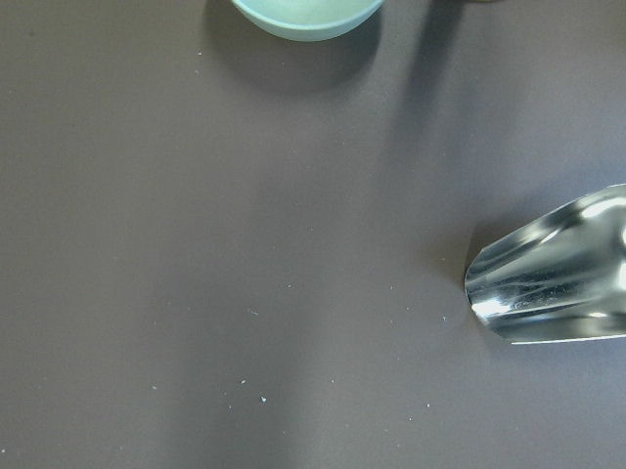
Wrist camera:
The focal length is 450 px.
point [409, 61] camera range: 13.6 inches
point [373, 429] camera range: 12.9 inches
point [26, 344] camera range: 13.1 inches
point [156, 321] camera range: 13.1 inches
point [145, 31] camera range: 13.7 inches
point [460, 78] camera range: 13.5 inches
